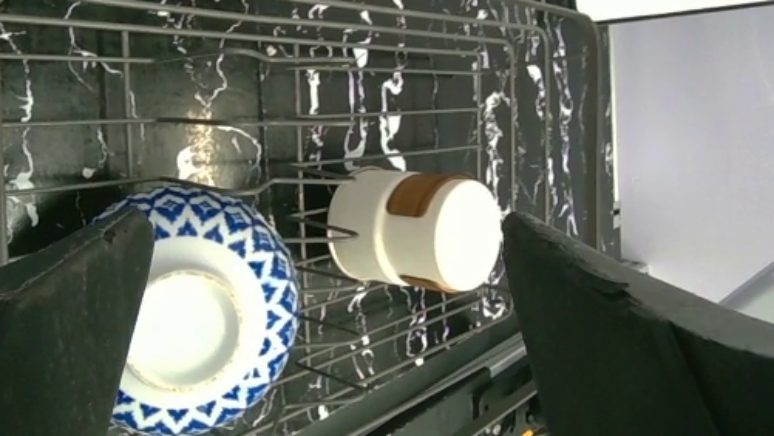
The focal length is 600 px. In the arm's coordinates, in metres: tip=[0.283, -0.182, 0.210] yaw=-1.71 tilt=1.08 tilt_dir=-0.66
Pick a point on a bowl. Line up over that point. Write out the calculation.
Bowl: pixel (198, 330)
Spot straight below the gripper: (56, 178)
Offset right in the picture ≈ 0.023 m
Offset up in the picture ≈ -0.055 m
Picture right, in the arm's axes = (cos(yaw), sin(yaw)) = (cos(-1.71), sin(-1.71)) = (-0.139, -0.990)
Picture up, in the arm's axes = (-sin(yaw), cos(yaw)) = (0.990, -0.139)
Move = offset right × picture right + offset up × picture up = 0.023 × (-0.139, -0.990) + (-0.055) × (0.990, -0.139) = (-0.058, -0.015) m
New position = tip + move = (0.283, -0.182) + (-0.058, -0.015) = (0.225, -0.197) m
Length of the move = √((-0.058)² + (-0.015)²) = 0.060 m
Lined up before the move (within 0.02 m)? 0.060 ≥ 0.02, so no
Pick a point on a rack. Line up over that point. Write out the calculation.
Rack: pixel (305, 27)
Spot straight below the gripper: (56, 178)
Offset right in the picture ≈ 0.157 m
Offset up in the picture ≈ 0.097 m
Picture right, in the arm's axes = (cos(yaw), sin(yaw)) = (cos(-1.71), sin(-1.71)) = (-0.139, -0.990)
Picture up, in the arm's axes = (-sin(yaw), cos(yaw)) = (0.990, -0.139)
Move = offset right × picture right + offset up × picture up = 0.157 × (-0.139, -0.990) + 0.097 × (0.990, -0.139) = (0.074, -0.169) m
New position = tip + move = (0.283, -0.182) + (0.074, -0.169) = (0.357, -0.351) m
Length of the move = √(0.074² + (-0.169)²) = 0.184 m
Lined up before the move (within 0.02 m)? 0.184 ≥ 0.02, so no
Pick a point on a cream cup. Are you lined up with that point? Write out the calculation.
Cream cup: pixel (414, 229)
Spot straight below the gripper: (56, 178)
Offset right in the picture ≈ 0.165 m
Offset up in the picture ≈ -0.028 m
Picture right, in the arm's axes = (cos(yaw), sin(yaw)) = (cos(-1.71), sin(-1.71)) = (-0.139, -0.990)
Picture up, in the arm's axes = (-sin(yaw), cos(yaw)) = (0.990, -0.139)
Move = offset right × picture right + offset up × picture up = 0.165 × (-0.139, -0.990) + (-0.028) × (0.990, -0.139) = (-0.051, -0.159) m
New position = tip + move = (0.283, -0.182) + (-0.051, -0.159) = (0.232, -0.341) m
Length of the move = √((-0.051)² + (-0.159)²) = 0.167 m
Lined up (within 0.02 m)? 0.167 ≥ 0.02, so no
